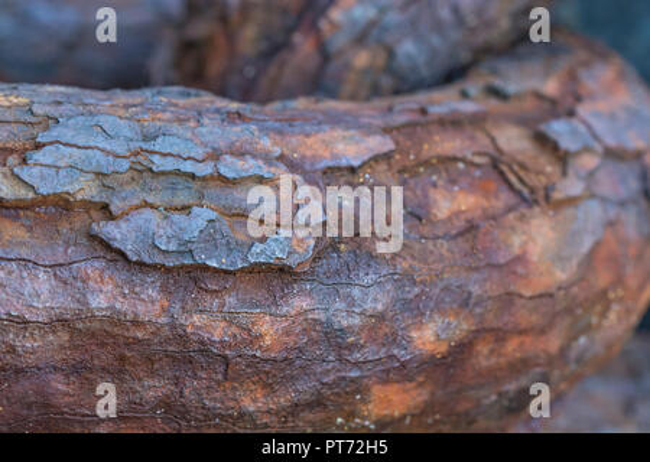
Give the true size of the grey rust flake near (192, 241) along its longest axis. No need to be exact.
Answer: 5 centimetres
